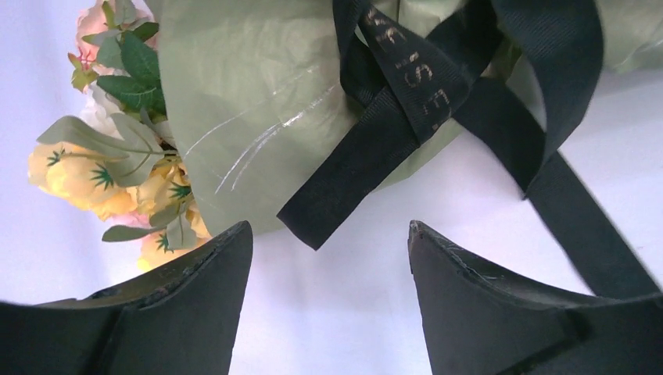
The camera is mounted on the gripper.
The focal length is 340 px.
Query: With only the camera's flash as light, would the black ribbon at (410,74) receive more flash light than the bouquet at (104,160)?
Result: yes
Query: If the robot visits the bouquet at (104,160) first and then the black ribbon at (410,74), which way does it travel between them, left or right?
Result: right
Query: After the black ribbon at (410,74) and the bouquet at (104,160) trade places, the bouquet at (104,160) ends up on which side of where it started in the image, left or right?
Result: right
